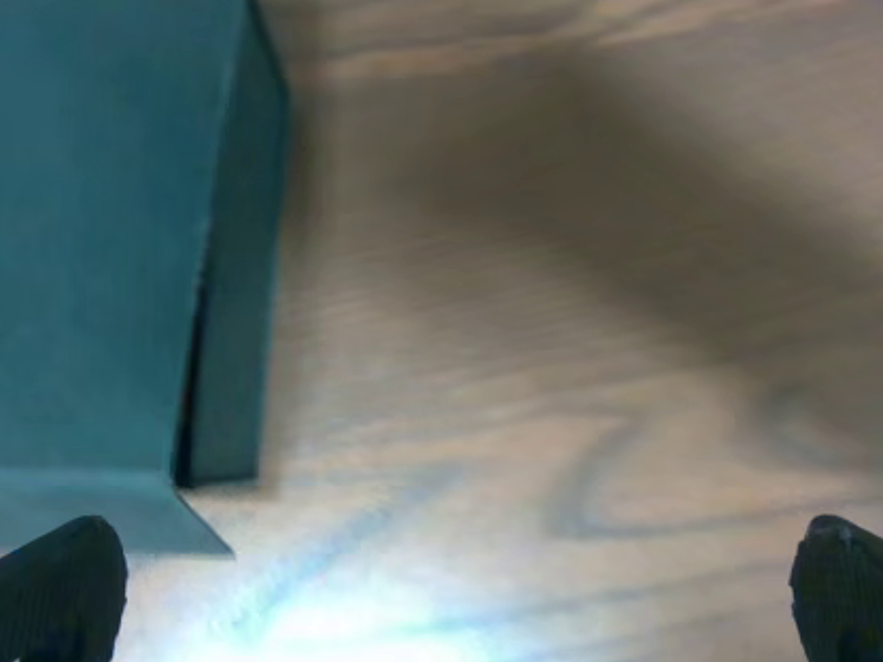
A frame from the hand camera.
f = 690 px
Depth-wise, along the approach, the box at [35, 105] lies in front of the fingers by 0.168 metres.
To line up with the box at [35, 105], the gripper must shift left.
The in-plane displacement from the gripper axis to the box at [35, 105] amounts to 0.144 metres left and 0.042 metres up.
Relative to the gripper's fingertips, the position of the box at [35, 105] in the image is higher.
